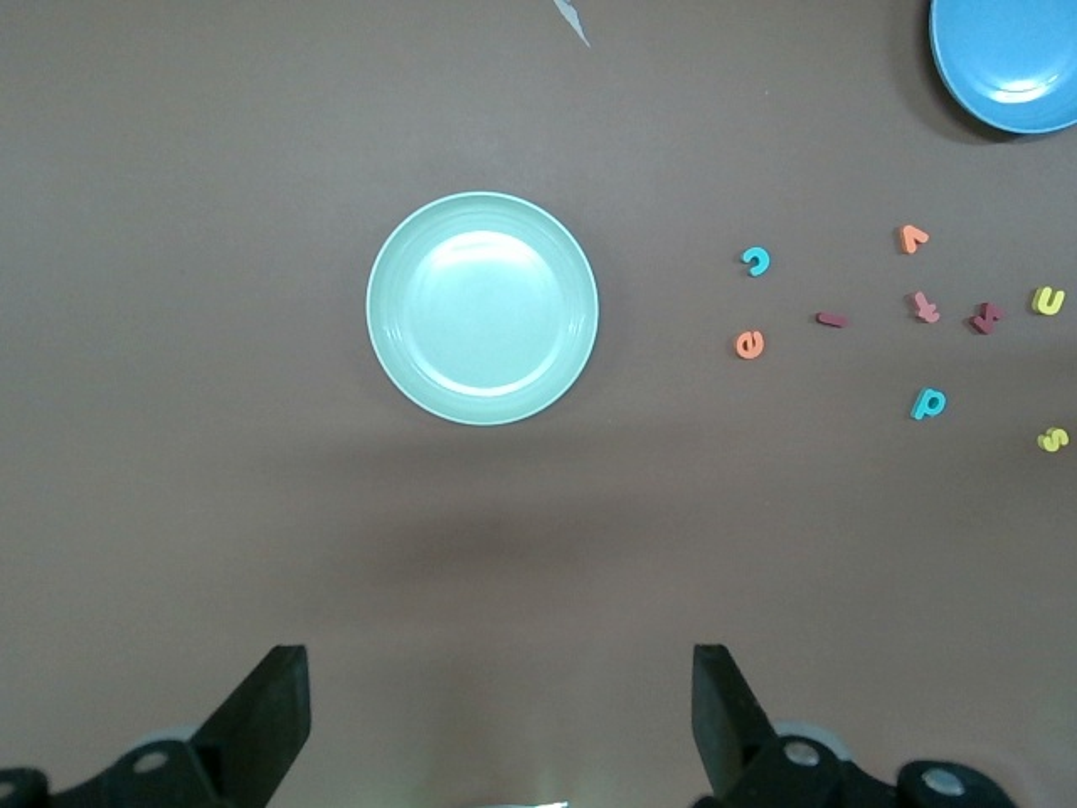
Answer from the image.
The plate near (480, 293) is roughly 0.197 metres across.
